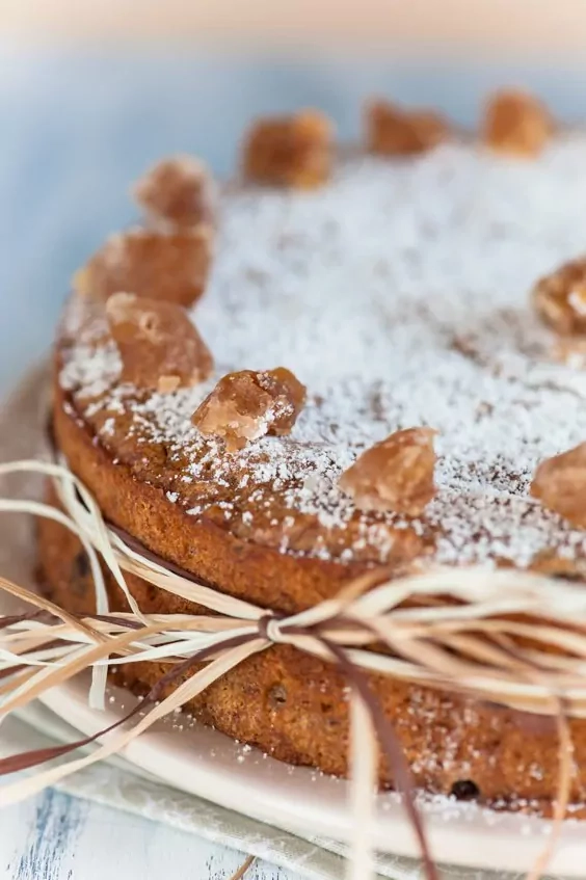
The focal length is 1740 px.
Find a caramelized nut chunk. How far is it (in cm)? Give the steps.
Location: (150, 266)
Endpoints: (74, 276), (210, 258)
Size in the image = √((210 − 74)² + (276 − 258)²) = 137 px
Actual size ≈ 3.2 cm
Distance = focal length × actual size ÷ size in the image = 1740 × 3.2 ÷ 137 = 40.6 cm
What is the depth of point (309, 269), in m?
0.43
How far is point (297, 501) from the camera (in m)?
0.33
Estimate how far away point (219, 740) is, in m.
0.34
